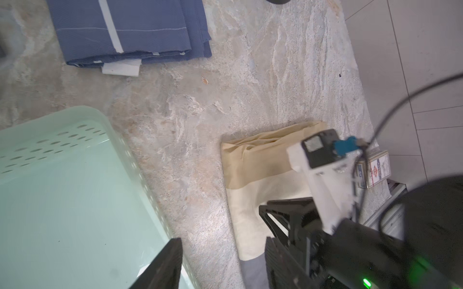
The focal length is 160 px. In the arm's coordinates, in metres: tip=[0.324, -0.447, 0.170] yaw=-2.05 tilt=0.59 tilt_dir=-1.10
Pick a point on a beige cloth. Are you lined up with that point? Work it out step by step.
Beige cloth: pixel (261, 179)
Going straight down, the gripper lands at: (190, 185)
Gap right in the picture ≈ 0.118 m
Gap up in the picture ≈ 0.000 m
Picture right, in the arm's axes = (cos(yaw), sin(yaw)) = (cos(-2.05), sin(-2.05)) = (-0.461, -0.887)
Picture up, in the arm's axes = (-sin(yaw), cos(yaw)) = (0.887, -0.461)
Move = gap right × picture right + gap up × picture up = 0.118 × (-0.461, -0.887) + 0.000 × (0.887, -0.461) = (-0.054, -0.105) m
Target = tip + move = (0.324, -0.447) + (-0.054, -0.105) = (0.270, -0.552) m
Length of the move = √((-0.054)² + (-0.105)²) = 0.118 m
Lined up (within 0.02 m)? 0.118 ≥ 0.02, so no
